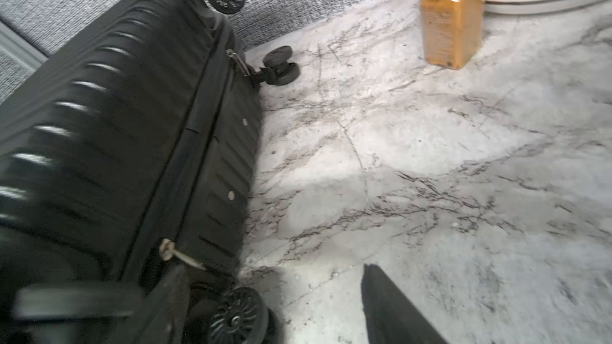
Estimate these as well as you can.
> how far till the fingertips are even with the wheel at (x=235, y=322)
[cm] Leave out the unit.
6
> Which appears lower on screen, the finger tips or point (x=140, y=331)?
point (x=140, y=331)
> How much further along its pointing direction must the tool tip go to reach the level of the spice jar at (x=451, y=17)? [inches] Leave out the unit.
8
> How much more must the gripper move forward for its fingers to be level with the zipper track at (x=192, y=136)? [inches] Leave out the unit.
6
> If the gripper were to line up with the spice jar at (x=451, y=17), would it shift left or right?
right
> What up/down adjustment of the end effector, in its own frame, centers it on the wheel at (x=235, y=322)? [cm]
down 13
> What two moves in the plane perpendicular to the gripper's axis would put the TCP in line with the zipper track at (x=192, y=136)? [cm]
left 8 / down 2
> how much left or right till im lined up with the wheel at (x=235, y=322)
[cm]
left 3
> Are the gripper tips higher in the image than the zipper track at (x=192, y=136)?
no
